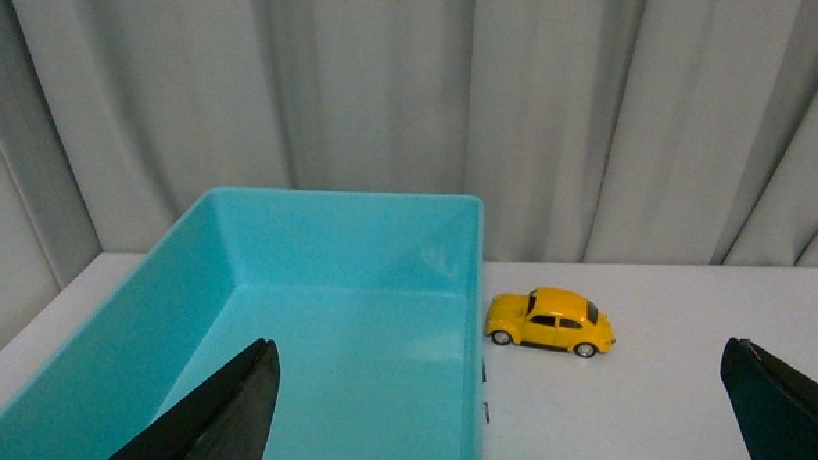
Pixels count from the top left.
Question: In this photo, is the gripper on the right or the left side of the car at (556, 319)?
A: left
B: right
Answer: A

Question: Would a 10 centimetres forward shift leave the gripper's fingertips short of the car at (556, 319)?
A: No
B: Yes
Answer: B

